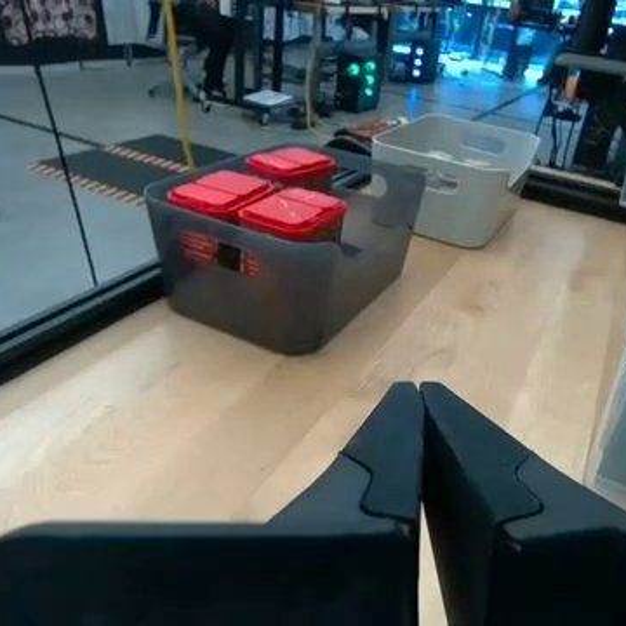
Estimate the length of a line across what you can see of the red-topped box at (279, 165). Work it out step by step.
Real span ~ 7.2 cm
Edge pixels: (247, 161), (335, 173)
Apparent span = sqrt((335 - 247)**2 + (173 - 161)**2) = 89 px
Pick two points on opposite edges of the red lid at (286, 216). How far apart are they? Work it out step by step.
Real span ~ 5.9 cm
Edge pixels: (239, 212), (336, 222)
Apparent span = sqrt((336 - 239)**2 + (222 - 212)**2) = 98 px
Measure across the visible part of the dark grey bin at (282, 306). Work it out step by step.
Real span ~ 19.3 cm
Edge pixels: (147, 212), (399, 273)
Apparent span = sqrt((399 - 147)**2 + (273 - 212)**2) = 259 px
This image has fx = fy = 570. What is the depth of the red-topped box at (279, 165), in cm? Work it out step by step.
Depth = focal length * real span / apparent span = 570 * 7.2 / 89 = 46.1 cm
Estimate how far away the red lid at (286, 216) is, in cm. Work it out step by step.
Depth = focal length * real span / apparent span = 570 * 5.9 / 98 = 34.3 cm
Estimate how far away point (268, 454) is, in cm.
27.8
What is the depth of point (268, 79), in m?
4.41
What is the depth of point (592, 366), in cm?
38.3
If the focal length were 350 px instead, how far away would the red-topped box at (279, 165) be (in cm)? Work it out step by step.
Depth = focal length * real span / apparent span = 350 * 7.2 / 89 = 28.3 cm
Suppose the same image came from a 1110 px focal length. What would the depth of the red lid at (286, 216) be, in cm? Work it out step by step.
Depth = focal length * real span / apparent span = 1110 * 5.9 / 98 = 66.8 cm
